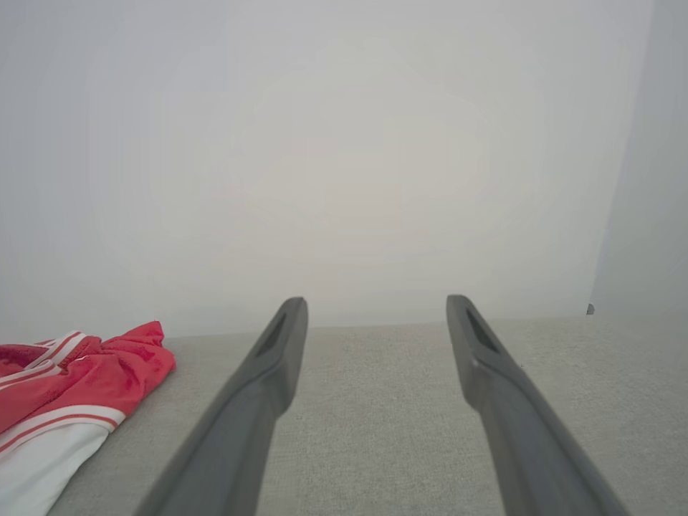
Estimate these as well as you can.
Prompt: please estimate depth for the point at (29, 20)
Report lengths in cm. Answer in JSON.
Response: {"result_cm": 49.5}

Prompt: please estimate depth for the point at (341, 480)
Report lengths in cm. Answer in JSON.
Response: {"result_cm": 26.5}

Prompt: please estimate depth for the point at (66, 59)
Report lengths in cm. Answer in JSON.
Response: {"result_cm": 51.7}

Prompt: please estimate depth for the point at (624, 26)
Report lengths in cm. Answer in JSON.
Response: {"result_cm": 52.7}

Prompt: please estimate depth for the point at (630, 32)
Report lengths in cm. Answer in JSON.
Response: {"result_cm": 52.9}

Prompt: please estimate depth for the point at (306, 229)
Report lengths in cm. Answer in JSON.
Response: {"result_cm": 63.8}

